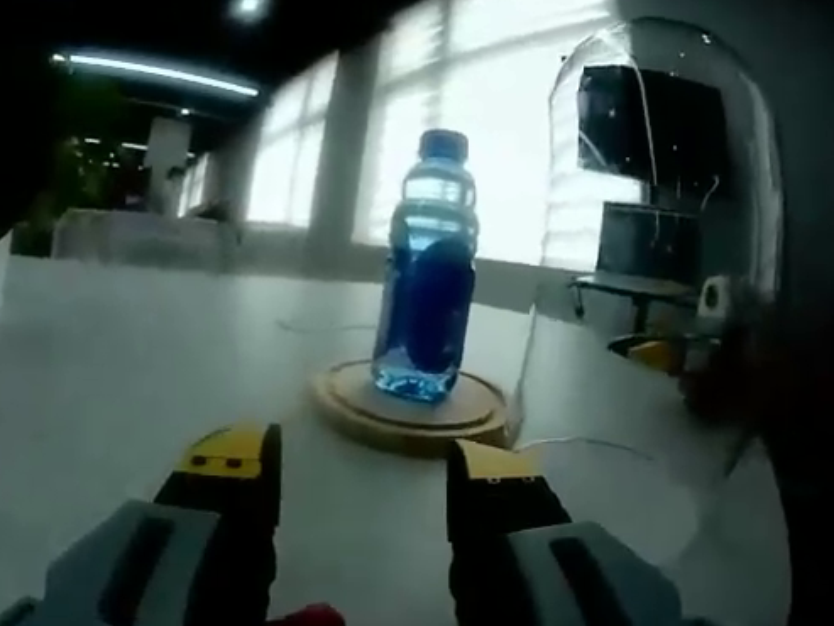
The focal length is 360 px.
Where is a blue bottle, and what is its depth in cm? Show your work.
Position in the image: (432, 225)
Opposite edges: (389, 260), (475, 271)
Size in the image = sqrt((475 - 389)^2 + (271 - 260)^2) = 87 px
Actual size ≈ 6.6 cm
Depth = focal length * actual size / size in the image = 360 * 6.6 / 87 = 27.3 cm
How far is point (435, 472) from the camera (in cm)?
20.3
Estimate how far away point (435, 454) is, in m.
0.218
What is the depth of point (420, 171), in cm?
25.6
